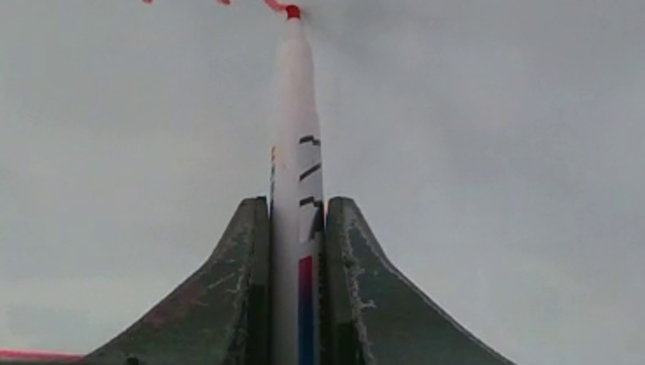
range to the surface at [381, 92]: 20.0cm.
range to the surface at [37, 121]: 21.8cm.
range to the surface at [42, 286]: 29.9cm.
range to the surface at [607, 171]: 22.2cm.
